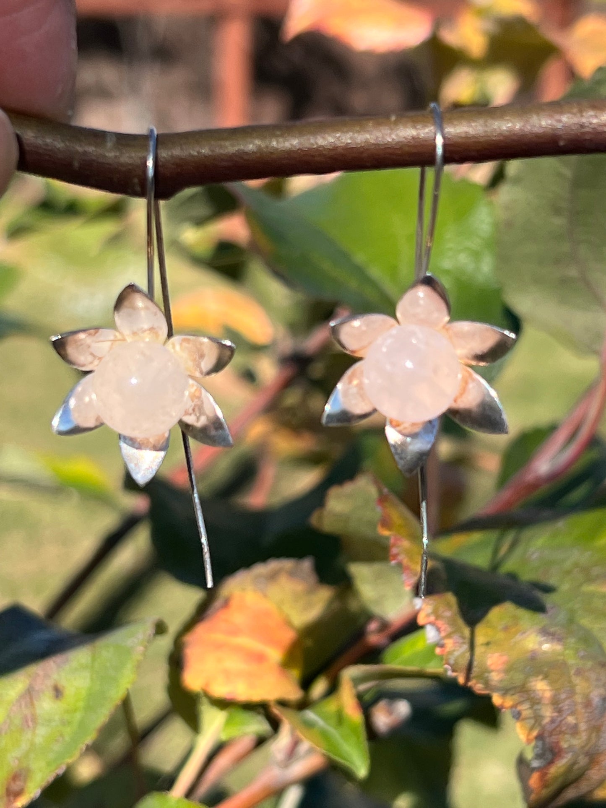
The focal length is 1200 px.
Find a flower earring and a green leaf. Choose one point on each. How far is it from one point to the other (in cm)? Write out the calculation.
Flower earring: pixel (419, 362), depth ≈ 9.9 cm
Green leaf: pixel (381, 240), depth ≈ 13.1 cm
Offset in the image plane ≈ 1.4 cm
Depth offset = 13.1 − 9.9 = 3.2 cm
Distance = √(offset in the image plane² + depth offset²) = √(1.4² + 3.2²) = 3.5 cm
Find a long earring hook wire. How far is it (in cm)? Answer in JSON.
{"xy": [418, 273], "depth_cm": 10.3}
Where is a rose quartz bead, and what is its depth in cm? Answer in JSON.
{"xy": [411, 373], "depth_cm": 9.9}
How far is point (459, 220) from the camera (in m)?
0.130
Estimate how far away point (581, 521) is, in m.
0.112
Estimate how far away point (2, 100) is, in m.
0.102
